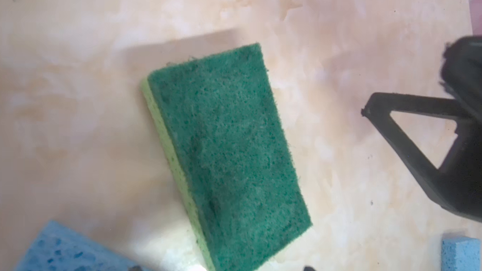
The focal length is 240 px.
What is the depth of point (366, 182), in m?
0.22
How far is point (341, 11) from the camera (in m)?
0.21
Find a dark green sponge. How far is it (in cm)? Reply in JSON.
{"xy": [227, 167], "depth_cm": 12.8}
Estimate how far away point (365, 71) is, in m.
0.23
